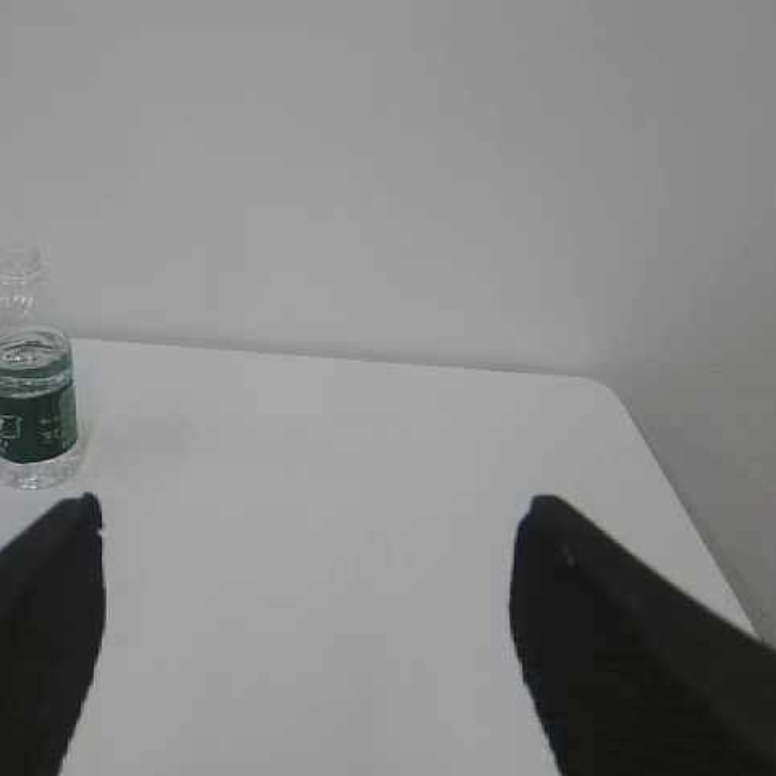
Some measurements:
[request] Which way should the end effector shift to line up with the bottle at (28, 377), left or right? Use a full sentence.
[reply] In the photo, the bottle at (28, 377) is found to the left of the gripper.
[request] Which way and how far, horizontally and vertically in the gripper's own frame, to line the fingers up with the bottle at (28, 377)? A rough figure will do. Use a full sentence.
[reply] The alignment correction needed for the bottle at (28, 377) in the gripper's frame is 0.17 meters to the left and 0.15 meters down.
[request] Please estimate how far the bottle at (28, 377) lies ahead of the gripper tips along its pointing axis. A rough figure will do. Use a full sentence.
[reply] The bottle at (28, 377) lies ahead of the gripper tips, along the gripper axis, by 0.38 meters.
